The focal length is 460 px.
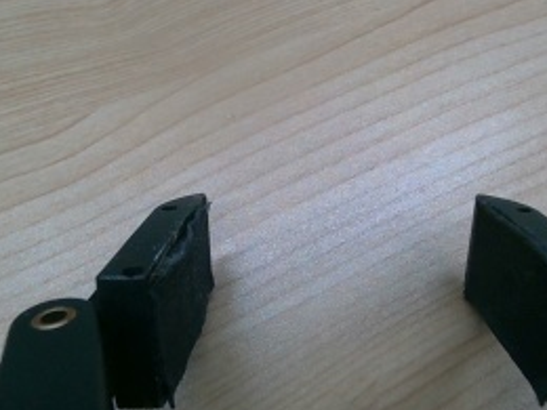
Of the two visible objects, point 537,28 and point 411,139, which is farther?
point 537,28

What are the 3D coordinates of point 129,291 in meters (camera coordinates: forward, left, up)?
(0.066, 0.021, -0.012)

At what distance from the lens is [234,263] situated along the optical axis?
111 millimetres

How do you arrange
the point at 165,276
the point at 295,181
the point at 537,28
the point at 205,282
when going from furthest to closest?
the point at 537,28, the point at 295,181, the point at 205,282, the point at 165,276

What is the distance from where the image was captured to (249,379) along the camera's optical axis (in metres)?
0.098

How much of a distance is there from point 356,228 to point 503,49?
0.273 ft

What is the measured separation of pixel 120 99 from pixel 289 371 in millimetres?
93

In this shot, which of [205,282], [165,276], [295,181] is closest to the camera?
[165,276]

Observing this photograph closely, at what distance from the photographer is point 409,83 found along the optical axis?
13.8 cm

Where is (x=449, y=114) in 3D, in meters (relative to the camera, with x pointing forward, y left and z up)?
(0.131, -0.052, 0.027)

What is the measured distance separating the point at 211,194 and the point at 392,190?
0.048 m

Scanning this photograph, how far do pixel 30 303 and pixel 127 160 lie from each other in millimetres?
43

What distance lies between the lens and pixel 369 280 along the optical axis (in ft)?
0.353

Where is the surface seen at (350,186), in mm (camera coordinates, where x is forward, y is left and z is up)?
(121, -21, 5)

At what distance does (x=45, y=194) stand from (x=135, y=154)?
1.00 inches

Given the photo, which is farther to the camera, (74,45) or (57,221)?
(74,45)

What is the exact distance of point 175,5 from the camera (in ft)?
0.527

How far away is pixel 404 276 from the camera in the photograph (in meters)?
0.108

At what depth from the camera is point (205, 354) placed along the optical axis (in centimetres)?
10.1

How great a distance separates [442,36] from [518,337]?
0.356 feet

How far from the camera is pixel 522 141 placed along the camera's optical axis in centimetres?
12.5

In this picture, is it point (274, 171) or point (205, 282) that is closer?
point (205, 282)

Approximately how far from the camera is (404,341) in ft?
0.329
